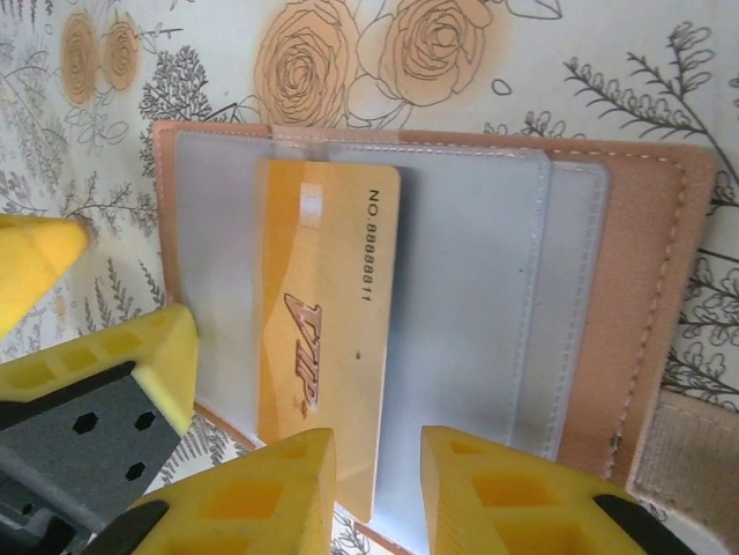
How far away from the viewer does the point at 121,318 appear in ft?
0.675

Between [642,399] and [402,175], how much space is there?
6.9cm

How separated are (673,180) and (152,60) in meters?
0.176

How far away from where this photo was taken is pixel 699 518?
0.079 m

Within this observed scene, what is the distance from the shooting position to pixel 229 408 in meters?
0.158

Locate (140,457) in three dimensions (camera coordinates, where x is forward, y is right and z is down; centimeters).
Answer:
(13.4, -7.0, 5.4)

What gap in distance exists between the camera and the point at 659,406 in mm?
82

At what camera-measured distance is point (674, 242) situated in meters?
0.075

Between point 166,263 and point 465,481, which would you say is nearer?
point 465,481

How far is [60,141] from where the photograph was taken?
22.6cm

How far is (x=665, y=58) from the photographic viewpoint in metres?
0.075

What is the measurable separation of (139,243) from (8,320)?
0.078 m

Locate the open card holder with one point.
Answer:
(647,288)

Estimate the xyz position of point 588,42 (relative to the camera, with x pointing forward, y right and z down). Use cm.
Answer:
(8.2, 4.0, -4.3)

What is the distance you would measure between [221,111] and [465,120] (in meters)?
0.088

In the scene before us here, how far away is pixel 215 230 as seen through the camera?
0.477 feet

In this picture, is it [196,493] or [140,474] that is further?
[140,474]

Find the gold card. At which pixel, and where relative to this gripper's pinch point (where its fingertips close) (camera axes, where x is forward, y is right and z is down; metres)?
[329, 346], offset (0.020, -0.012, -0.018)

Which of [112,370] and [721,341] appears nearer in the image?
[721,341]
